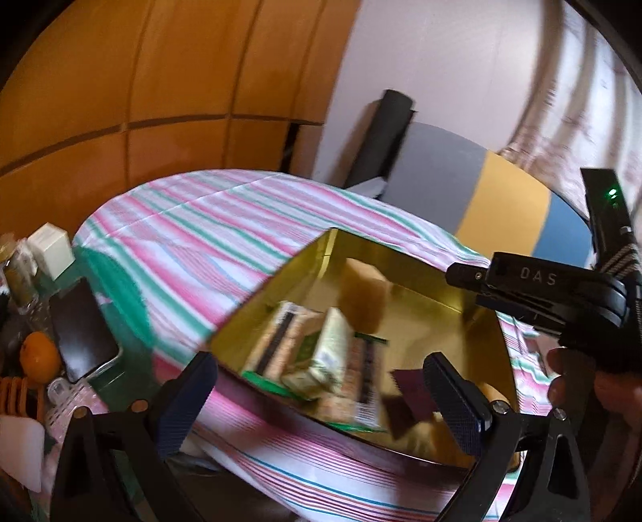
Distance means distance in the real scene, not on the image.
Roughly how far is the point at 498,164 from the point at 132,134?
1.316 metres

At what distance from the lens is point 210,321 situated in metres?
0.233

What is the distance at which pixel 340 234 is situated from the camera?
1.187ft

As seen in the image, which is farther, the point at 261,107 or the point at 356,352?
the point at 261,107

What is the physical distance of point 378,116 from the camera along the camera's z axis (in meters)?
0.993

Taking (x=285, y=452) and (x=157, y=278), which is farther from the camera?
(x=157, y=278)

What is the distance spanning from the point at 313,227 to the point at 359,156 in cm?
85.4

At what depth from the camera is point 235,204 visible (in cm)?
46.3

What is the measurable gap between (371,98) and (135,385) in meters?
1.492

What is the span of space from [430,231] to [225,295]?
1.592 ft

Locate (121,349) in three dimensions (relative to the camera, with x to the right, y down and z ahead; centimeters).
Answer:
(-18.6, 6.4, 16.9)

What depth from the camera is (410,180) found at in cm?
96.4

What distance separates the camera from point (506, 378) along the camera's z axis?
19.5 centimetres

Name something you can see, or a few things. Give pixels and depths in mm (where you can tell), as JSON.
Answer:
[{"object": "yellow sponge", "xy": [361, 297], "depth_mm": 255}, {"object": "purple packet", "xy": [405, 398], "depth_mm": 179}, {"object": "dark phone", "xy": [80, 329]}, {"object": "open gold tin", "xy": [257, 297], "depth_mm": 210}, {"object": "rolled mat", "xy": [385, 133], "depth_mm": 996}, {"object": "striped tablecloth", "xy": [193, 241], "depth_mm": 332}]

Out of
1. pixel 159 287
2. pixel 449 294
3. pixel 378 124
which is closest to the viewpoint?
pixel 159 287

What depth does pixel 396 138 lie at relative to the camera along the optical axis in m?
1.001

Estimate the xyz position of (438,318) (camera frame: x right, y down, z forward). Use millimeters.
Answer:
(174, 54, 325)

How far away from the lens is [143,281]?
0.250 m
